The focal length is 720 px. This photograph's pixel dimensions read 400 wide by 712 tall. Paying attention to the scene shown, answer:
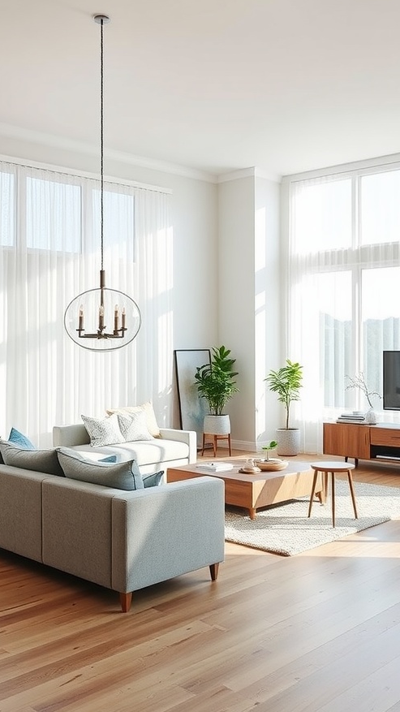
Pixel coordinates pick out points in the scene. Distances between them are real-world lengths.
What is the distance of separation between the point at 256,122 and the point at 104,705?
5.64m

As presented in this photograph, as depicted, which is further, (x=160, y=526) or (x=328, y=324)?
(x=328, y=324)

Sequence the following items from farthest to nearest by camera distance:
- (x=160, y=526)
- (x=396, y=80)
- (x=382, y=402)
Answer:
(x=382, y=402) > (x=396, y=80) > (x=160, y=526)

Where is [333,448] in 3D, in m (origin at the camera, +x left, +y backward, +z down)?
(-1.50, -8.11, 1.04)

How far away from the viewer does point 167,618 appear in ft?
11.8

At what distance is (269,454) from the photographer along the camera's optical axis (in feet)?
28.5

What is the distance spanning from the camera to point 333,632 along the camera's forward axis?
3.39 m

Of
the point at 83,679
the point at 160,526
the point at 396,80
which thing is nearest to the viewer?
the point at 83,679

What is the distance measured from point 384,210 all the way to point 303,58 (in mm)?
3292

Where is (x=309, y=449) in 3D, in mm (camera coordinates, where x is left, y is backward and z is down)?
(-1371, -8984, 1167)

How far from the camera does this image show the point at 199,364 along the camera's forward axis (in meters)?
9.10

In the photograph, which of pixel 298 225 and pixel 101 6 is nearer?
pixel 101 6

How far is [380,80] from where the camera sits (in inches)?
227

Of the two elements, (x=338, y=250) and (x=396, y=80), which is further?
(x=338, y=250)

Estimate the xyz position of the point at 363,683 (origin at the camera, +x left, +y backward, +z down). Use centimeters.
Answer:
(-65, -287, 130)

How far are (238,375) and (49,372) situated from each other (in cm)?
271

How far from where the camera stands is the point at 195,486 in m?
3.95

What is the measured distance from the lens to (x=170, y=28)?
4.80 metres

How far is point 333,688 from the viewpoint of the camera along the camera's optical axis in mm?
2831

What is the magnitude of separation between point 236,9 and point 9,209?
3375mm

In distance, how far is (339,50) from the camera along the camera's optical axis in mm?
5172

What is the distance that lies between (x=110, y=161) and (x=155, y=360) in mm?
2354

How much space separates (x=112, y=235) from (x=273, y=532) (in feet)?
13.8
